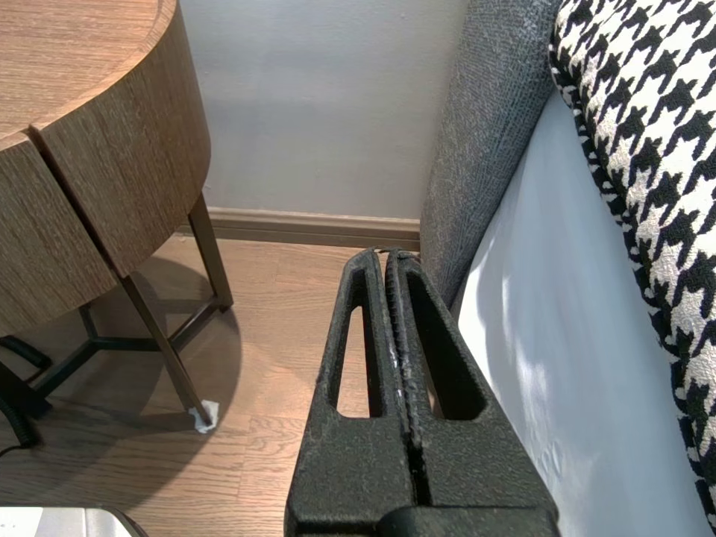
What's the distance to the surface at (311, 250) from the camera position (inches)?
~43.2 in.
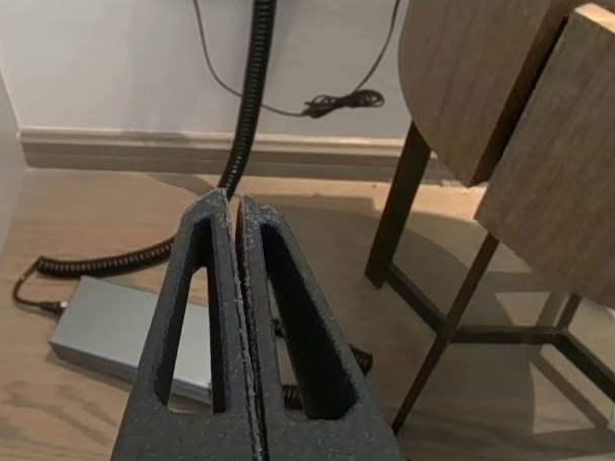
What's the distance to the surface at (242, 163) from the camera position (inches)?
~34.1 in.
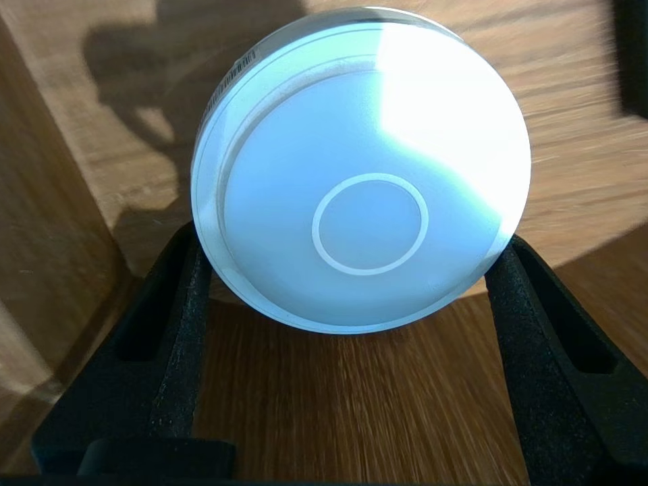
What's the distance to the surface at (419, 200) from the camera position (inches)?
~3.8 in.
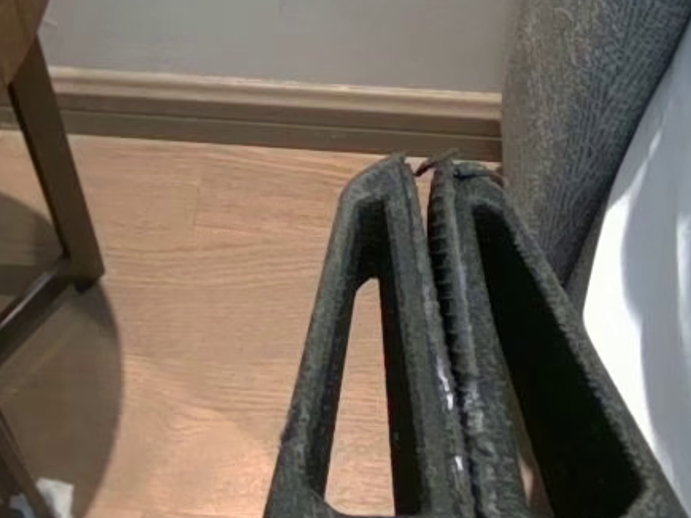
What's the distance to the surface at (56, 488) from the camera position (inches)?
~35.1 in.
